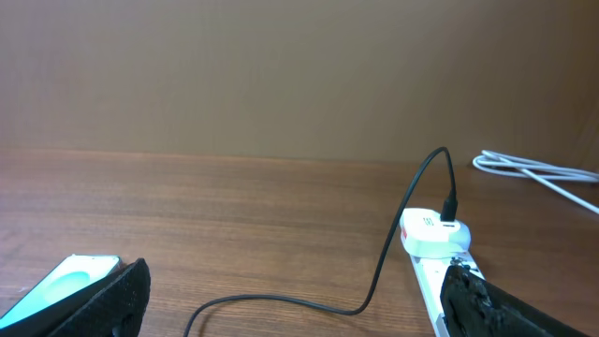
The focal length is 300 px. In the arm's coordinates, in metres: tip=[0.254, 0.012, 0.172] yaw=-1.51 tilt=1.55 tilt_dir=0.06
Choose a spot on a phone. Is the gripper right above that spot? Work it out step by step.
Phone: at (81, 270)
Where the gripper would land: below the image
Gap right in the image ≈ -0.240 m
Gap up in the image ≈ 0.182 m
Image right, in the arm's axes = (cos(yaw), sin(yaw)) = (cos(-1.51), sin(-1.51)) = (0.061, -0.998)
Image up, in the arm's axes = (-sin(yaw), cos(yaw)) = (0.998, 0.061)
Move = gap right · image right + gap up · image up = -0.240 · (0.061, -0.998) + 0.182 · (0.998, 0.061) = (0.167, 0.251) m
Goal = tip + move = (0.254, 0.012) + (0.167, 0.251) = (0.421, 0.263) m
Distance to move = √(0.167² + 0.251²) = 0.301 m
Lined up (within 0.02 m)? 0.301 ≥ 0.02, so no
